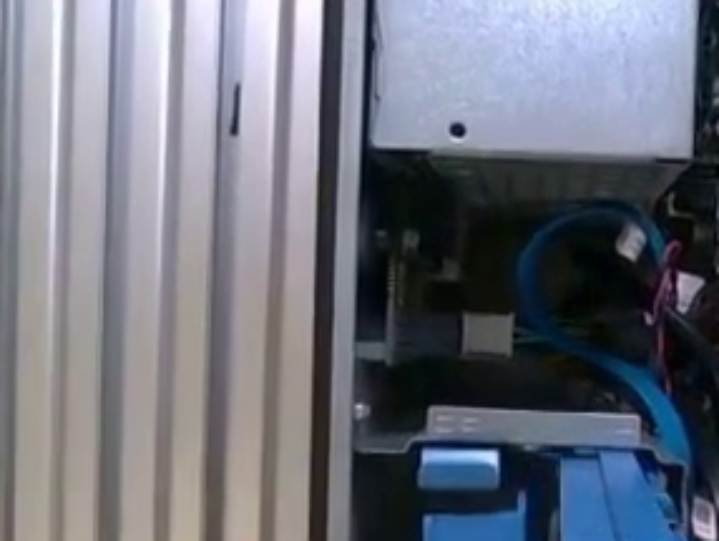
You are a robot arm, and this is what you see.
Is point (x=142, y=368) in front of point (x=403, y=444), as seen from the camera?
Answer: No.
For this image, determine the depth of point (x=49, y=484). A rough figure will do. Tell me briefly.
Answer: 38 centimeters, roughly.
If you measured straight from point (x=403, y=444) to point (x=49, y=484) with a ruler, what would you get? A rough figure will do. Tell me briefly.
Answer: I get 21 centimeters.
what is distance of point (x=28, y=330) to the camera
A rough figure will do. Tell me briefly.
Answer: Point (x=28, y=330) sits about 38 centimeters away.
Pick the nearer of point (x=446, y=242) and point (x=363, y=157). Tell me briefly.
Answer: Point (x=363, y=157), it seems.
